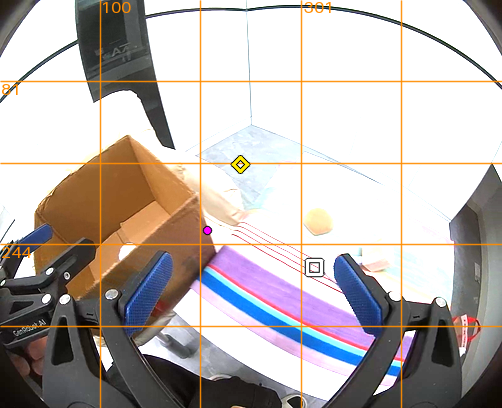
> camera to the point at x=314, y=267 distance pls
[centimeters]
33.2 cm
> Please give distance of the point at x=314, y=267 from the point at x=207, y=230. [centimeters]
20.7 cm
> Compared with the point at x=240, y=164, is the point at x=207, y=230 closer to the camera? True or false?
true
